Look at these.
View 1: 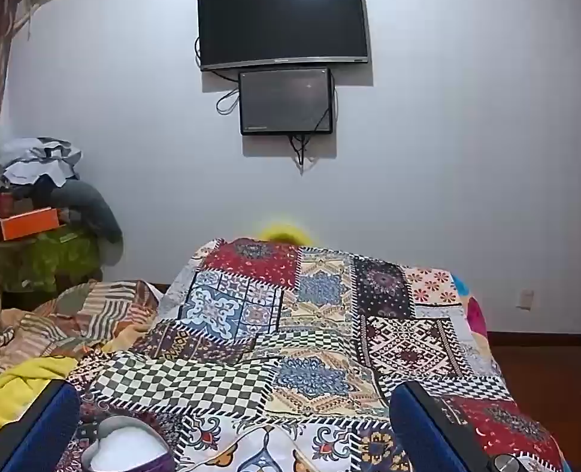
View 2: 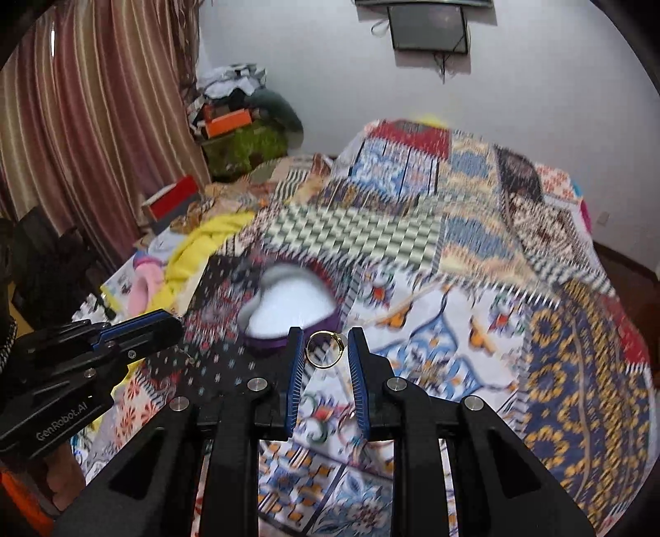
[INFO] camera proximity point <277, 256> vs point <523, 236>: point <277, 256>
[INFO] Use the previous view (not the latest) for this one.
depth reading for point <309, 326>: 0.76 m
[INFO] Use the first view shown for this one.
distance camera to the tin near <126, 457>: 0.31 m
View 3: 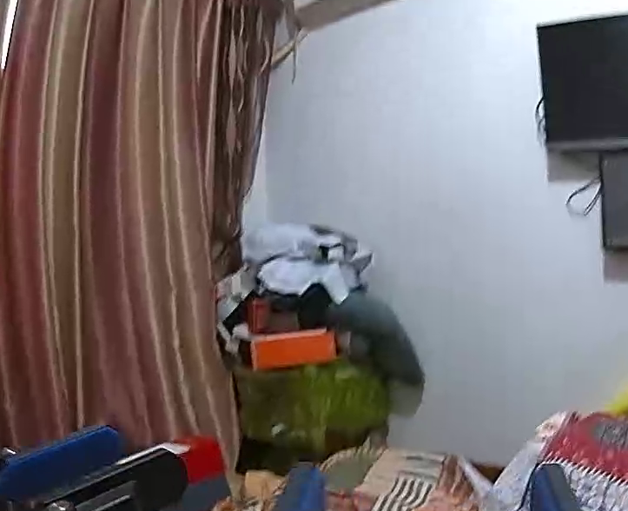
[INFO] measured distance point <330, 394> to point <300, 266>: 0.46 m
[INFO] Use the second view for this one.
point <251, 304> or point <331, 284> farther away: point <331, 284>
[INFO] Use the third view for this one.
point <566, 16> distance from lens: 1.53 m
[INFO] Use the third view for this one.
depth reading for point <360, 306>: 1.85 m
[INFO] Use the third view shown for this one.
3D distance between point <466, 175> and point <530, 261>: 0.38 m
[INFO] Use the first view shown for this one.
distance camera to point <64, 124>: 1.71 m
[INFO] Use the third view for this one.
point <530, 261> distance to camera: 1.65 m
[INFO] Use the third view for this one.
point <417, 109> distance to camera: 1.95 m
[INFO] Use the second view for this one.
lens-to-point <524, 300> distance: 0.21 m
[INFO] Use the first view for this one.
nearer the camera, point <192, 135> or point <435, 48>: point <435, 48>
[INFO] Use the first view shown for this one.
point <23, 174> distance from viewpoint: 1.41 m
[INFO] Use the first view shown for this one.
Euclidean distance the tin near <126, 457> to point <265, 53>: 1.54 m
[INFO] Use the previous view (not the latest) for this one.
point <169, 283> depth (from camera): 0.48 m
